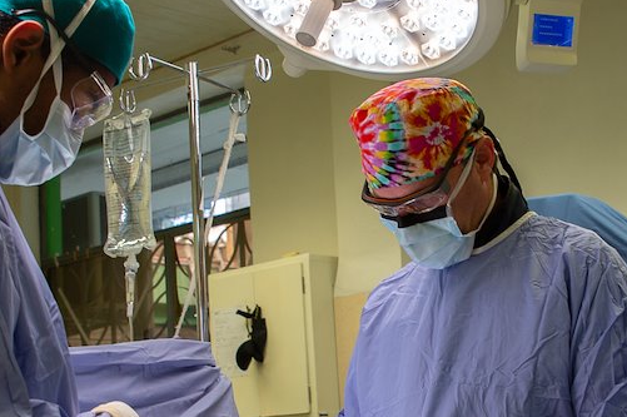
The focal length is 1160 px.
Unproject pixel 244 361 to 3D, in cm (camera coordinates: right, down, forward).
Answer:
(-32, 73, 553)

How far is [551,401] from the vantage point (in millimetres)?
1871

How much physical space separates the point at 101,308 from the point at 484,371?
5402 millimetres

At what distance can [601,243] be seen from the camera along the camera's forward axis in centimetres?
202

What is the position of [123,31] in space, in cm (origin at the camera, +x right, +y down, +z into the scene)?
(-27, -25, 170)

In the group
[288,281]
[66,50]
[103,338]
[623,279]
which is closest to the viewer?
[66,50]

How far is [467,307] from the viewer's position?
2.03 metres

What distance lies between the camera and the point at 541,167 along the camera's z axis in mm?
5011

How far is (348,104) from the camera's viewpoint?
5708mm

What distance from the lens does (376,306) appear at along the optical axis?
2.25m

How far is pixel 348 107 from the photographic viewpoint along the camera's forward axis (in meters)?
5.69

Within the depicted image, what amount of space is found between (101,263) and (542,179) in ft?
10.3

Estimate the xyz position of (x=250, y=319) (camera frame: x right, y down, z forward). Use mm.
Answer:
(-297, 534, 5583)

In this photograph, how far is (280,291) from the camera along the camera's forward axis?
5.49 metres

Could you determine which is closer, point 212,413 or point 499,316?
point 499,316

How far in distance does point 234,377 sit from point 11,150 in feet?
13.5

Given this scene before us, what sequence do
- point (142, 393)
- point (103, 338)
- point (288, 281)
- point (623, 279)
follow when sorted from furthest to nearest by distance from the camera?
point (103, 338), point (288, 281), point (142, 393), point (623, 279)

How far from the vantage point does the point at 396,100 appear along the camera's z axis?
2.01 metres

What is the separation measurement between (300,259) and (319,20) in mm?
3856

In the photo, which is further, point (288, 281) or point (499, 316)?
point (288, 281)

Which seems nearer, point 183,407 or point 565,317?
point 565,317

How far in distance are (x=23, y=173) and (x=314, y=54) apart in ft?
1.50

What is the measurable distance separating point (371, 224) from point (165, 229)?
69.0 inches
